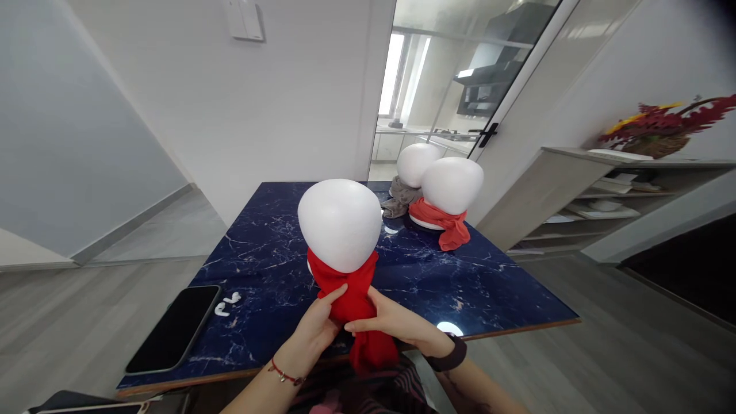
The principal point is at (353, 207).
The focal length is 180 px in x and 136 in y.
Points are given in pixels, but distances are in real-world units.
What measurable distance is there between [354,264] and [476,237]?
45.9 cm

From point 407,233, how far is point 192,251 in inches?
76.25

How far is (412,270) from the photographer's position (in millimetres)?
451

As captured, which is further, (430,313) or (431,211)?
(431,211)

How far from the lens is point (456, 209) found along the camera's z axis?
51.6 centimetres

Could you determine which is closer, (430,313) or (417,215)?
(430,313)

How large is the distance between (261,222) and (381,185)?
1.869ft

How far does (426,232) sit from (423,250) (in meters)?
0.11

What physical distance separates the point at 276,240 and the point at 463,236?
1.752 feet

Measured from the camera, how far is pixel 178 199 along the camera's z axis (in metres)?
1.92

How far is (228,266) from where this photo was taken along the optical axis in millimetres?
442

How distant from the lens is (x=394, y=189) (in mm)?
748

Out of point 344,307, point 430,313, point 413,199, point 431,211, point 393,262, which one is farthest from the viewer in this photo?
point 413,199

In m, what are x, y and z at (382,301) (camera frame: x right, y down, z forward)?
(0.047, 0.205, 0.292)

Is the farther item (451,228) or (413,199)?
(413,199)

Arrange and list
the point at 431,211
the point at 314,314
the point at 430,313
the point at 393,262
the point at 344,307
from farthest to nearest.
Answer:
the point at 431,211, the point at 393,262, the point at 430,313, the point at 344,307, the point at 314,314

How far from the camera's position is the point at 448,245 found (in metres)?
0.53

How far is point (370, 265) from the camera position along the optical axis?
36.2 cm

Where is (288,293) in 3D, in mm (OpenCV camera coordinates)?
(-140, 247, 386)

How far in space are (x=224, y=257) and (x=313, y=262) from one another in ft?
0.86

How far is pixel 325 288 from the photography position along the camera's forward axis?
1.098 feet

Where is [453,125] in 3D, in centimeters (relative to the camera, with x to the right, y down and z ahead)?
(135.6, -148.2, 241.6)

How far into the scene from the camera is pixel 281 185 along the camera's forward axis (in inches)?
33.20
